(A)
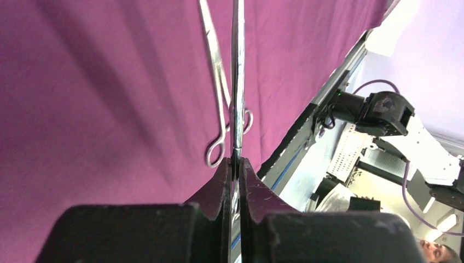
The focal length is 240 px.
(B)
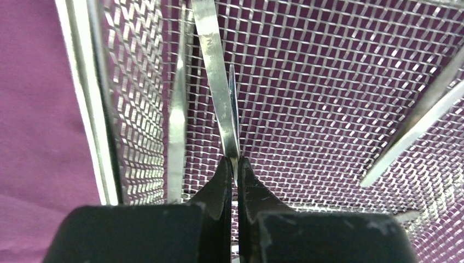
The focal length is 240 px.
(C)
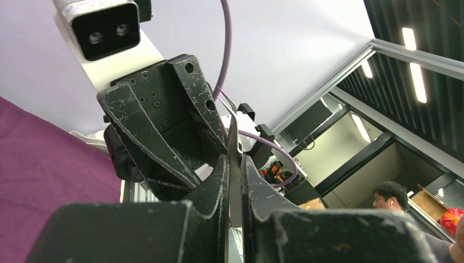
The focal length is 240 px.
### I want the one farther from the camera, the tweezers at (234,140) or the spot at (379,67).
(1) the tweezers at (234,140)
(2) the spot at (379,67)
2

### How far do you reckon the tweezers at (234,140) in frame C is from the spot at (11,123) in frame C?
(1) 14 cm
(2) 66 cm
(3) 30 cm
2

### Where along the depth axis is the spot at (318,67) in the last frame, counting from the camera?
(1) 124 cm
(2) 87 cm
2

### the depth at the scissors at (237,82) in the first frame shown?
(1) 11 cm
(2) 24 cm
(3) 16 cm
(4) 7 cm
1

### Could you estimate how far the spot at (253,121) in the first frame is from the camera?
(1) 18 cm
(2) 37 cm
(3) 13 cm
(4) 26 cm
4

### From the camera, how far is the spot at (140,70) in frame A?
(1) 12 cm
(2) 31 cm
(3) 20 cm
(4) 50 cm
1

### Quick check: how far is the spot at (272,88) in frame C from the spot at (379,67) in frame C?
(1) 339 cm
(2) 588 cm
1

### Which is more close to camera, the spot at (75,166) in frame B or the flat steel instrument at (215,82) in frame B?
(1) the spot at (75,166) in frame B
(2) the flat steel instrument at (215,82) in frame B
2

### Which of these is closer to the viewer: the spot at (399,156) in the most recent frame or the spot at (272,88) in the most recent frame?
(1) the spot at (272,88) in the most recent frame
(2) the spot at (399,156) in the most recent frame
1

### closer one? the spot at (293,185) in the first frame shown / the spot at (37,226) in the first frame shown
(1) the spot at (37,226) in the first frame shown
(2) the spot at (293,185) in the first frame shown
1

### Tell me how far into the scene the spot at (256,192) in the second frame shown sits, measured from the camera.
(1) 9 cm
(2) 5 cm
1

